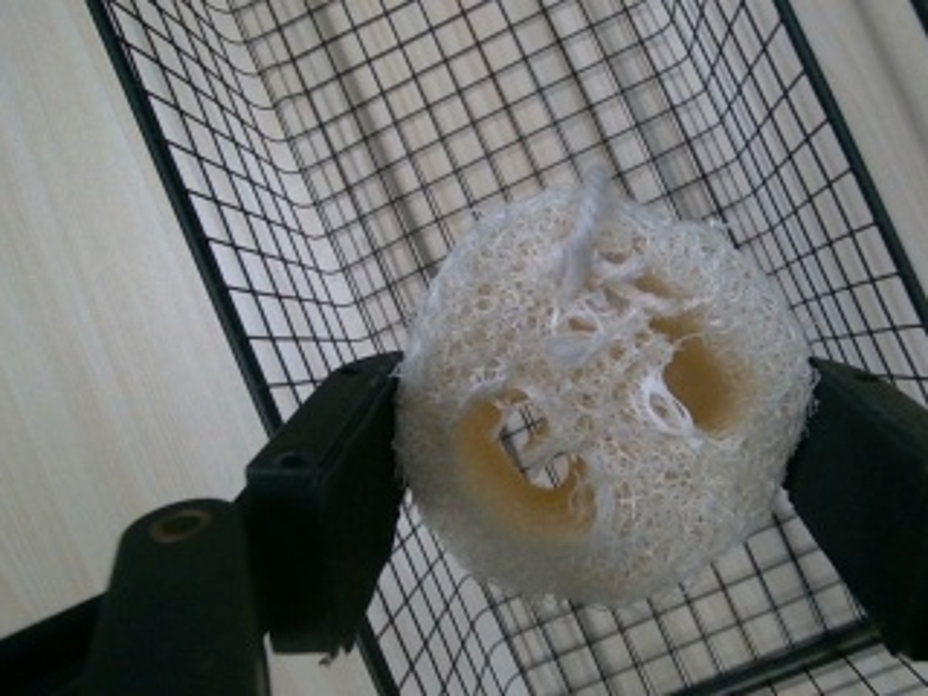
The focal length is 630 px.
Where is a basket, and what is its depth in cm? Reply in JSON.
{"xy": [349, 123], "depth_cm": 22.7}
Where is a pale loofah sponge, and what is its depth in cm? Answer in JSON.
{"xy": [607, 332], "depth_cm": 7.5}
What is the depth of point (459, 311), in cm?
7.5
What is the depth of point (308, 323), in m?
0.23
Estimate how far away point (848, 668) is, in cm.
21.1
